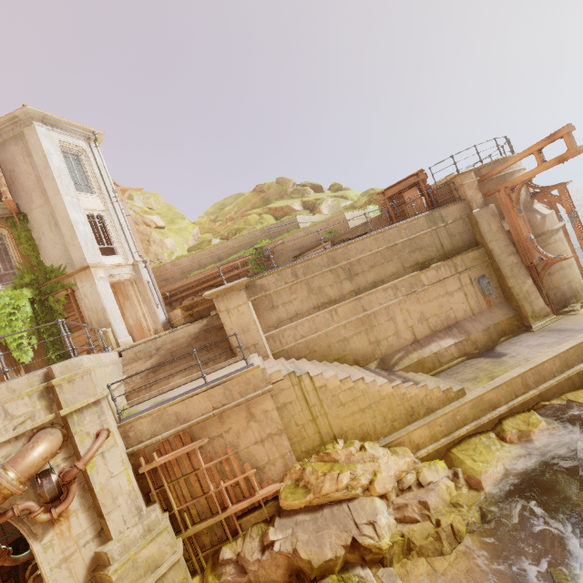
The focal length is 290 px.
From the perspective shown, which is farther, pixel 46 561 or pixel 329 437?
pixel 329 437

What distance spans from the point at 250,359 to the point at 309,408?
236 cm

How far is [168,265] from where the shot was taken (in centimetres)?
1989

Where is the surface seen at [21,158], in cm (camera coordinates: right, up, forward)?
(-1402, 693, 1513)

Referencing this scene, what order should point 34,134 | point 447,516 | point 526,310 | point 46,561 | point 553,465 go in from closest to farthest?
point 46,561, point 447,516, point 553,465, point 526,310, point 34,134

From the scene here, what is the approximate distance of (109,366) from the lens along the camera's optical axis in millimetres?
9008

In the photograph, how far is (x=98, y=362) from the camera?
8.36 meters

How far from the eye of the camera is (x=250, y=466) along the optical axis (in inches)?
299

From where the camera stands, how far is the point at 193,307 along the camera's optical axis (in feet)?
53.3

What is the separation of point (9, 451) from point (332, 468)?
7019mm

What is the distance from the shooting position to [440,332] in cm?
1166

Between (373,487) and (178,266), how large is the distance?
1727cm

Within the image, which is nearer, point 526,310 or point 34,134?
point 526,310

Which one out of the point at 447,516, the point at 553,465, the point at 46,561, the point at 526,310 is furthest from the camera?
the point at 526,310

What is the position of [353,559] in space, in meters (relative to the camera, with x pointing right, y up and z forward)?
(1.39, -5.96, 6.48)

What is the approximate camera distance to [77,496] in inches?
245

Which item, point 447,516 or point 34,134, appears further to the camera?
point 34,134

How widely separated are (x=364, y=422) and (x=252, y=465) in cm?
327

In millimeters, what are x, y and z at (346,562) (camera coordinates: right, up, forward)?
(1232, -6057, 6516)

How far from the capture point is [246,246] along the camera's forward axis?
2034cm

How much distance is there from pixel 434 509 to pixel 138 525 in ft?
22.4

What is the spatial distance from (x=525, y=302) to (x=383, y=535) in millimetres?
10328

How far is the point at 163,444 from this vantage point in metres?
7.37
